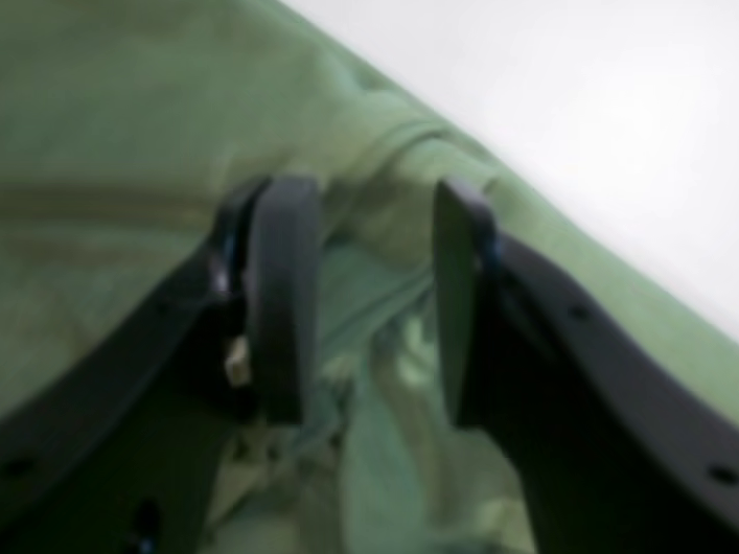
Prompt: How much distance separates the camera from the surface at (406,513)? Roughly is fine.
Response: around 8 in

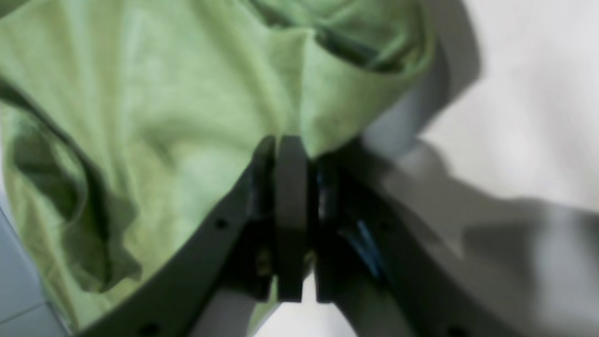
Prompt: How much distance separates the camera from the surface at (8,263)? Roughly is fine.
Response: around 26 in

